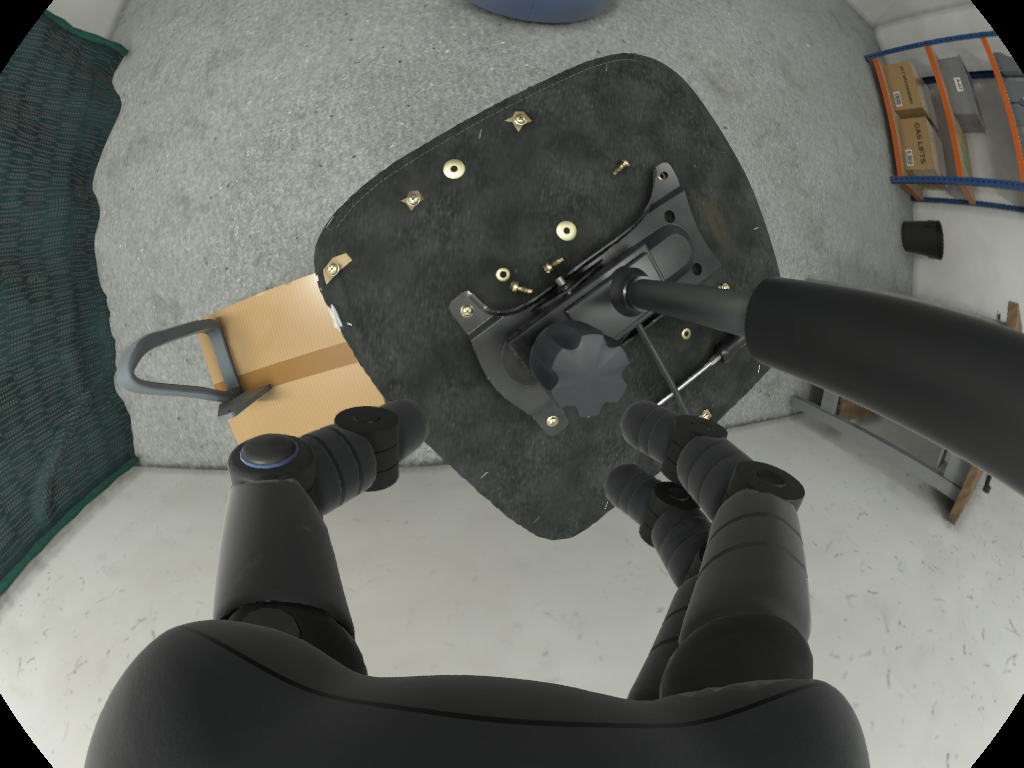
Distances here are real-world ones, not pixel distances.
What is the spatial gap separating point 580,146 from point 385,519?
0.830 meters

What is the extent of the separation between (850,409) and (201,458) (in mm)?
2454

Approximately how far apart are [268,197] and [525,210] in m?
0.846

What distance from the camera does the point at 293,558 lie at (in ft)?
0.177

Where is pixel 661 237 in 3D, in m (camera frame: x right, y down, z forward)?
(0.161, -0.158, 0.344)

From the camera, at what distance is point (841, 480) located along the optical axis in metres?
0.766

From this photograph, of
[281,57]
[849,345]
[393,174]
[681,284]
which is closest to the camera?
[849,345]

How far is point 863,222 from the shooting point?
1.036m

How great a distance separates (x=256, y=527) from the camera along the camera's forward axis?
0.057m

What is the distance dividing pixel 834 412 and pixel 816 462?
301 millimetres

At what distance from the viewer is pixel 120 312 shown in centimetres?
69.1

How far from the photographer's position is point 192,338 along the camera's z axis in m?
0.789

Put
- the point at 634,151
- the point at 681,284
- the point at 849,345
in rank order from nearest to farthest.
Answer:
the point at 849,345 → the point at 681,284 → the point at 634,151

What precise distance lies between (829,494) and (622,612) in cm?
75.6

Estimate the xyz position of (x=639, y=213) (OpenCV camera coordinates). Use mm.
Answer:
(139, -186, 346)

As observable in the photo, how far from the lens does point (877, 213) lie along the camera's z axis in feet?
3.398

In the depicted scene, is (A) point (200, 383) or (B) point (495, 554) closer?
(B) point (495, 554)

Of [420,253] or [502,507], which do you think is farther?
[502,507]

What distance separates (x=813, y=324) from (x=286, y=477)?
0.197 meters

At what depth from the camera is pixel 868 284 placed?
114.4 cm

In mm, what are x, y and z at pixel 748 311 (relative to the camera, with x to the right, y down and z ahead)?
(122, -37, 155)

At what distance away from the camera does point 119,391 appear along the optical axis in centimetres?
76.2

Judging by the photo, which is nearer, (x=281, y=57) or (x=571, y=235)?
(x=571, y=235)
